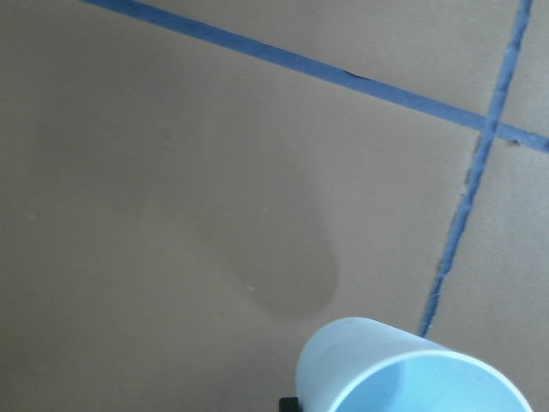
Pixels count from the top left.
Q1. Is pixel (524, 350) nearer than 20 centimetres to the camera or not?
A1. no

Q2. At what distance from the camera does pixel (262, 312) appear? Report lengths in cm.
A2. Pixel (262, 312) is at a depth of 25.6 centimetres.

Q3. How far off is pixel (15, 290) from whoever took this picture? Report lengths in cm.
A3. The estimated depth of pixel (15, 290) from the camera is 24.2 centimetres.

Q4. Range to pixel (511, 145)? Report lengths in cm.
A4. In camera coordinates, pixel (511, 145) has a depth of 26.5 centimetres.

